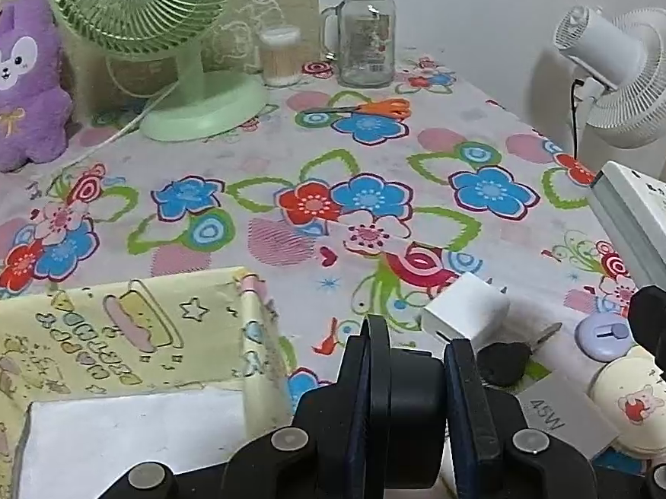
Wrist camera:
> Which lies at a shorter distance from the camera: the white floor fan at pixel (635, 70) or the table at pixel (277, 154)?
the table
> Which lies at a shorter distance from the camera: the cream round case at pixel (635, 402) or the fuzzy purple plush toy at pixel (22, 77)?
the cream round case
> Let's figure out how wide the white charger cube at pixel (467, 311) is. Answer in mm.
45 millimetres
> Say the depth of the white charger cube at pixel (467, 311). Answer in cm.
28.9 centimetres
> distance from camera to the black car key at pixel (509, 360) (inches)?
11.2 inches
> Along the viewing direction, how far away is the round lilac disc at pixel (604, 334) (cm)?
29.3 centimetres
